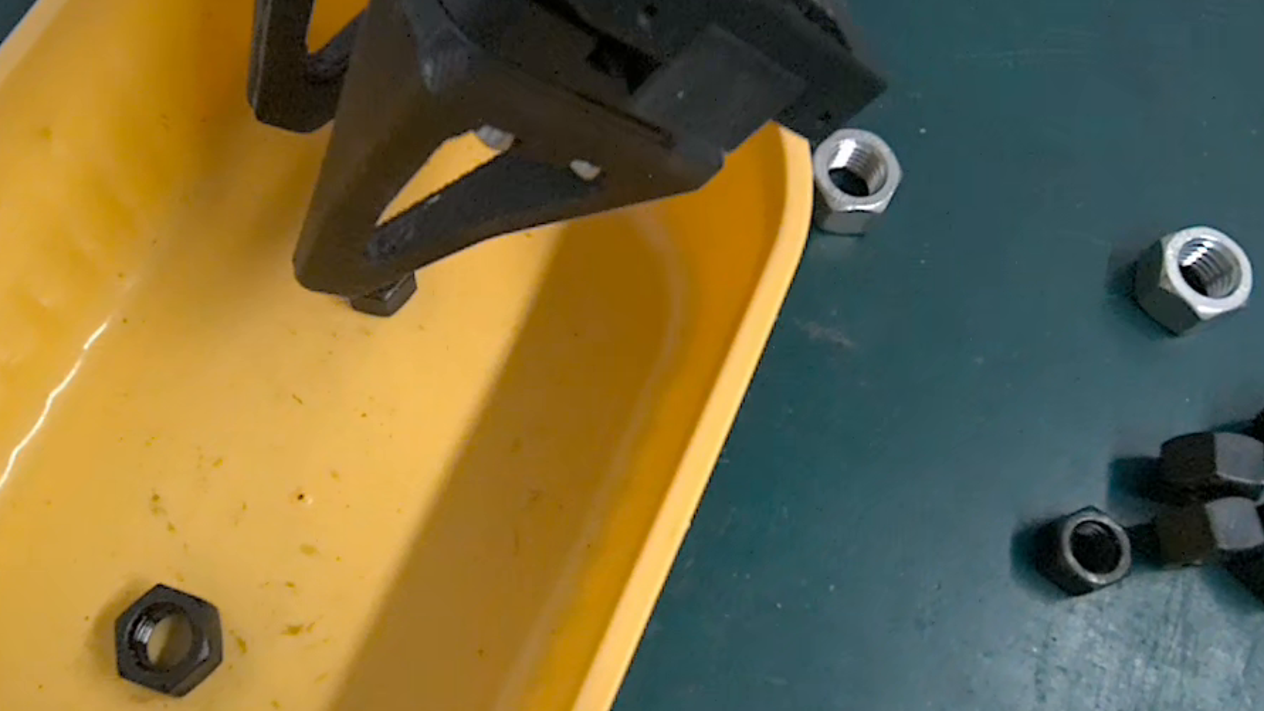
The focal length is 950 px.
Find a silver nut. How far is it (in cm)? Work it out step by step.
Pixel: (1193, 276)
Edges: (1138, 300), (1245, 254)
Apparent size = √((1245 − 1138)² + (300 − 254)²) = 116 px
Physical size ≈ 3.0 cm
Distance from the camera = focal length × physical size ÷ apparent size = 950 × 3.0 ÷ 116 = 24.6 cm
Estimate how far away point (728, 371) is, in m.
0.179
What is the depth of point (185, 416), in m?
0.236
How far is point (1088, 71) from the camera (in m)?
0.282
